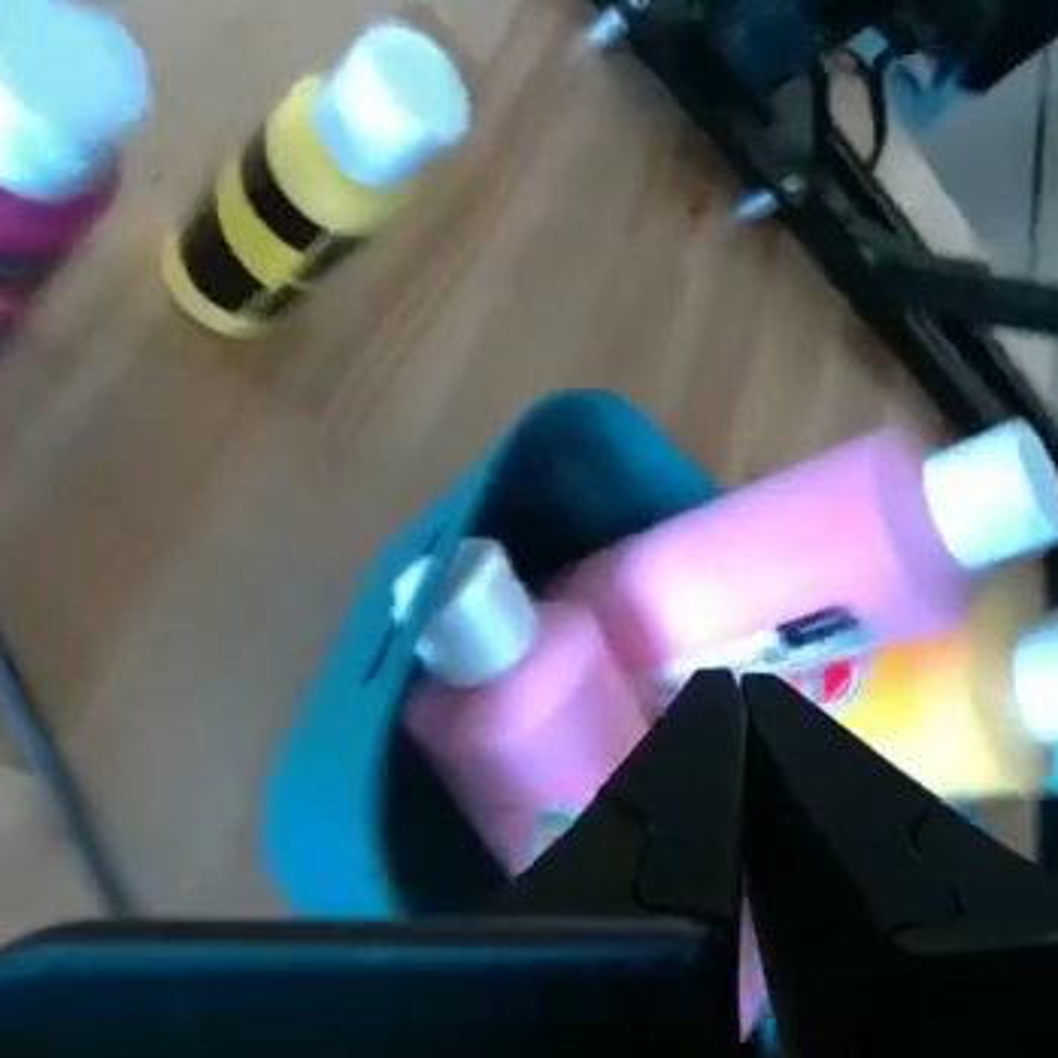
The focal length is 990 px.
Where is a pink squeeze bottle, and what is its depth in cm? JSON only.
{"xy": [525, 723], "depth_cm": 21.6}
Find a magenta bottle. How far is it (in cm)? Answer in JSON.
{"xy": [28, 101], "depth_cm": 14.9}
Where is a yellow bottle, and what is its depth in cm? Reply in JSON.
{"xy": [365, 122], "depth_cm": 20.2}
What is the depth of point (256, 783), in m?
0.24
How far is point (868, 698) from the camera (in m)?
0.24
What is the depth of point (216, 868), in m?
0.23
